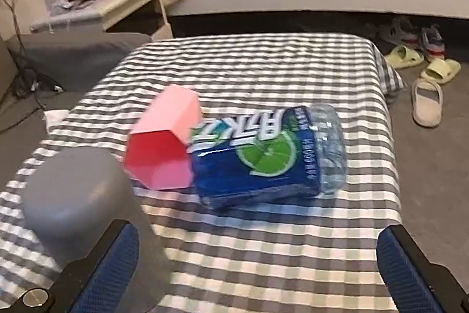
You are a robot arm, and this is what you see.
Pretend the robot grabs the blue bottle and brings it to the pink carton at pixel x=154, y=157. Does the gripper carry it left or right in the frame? left
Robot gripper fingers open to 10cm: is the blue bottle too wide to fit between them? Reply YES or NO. NO
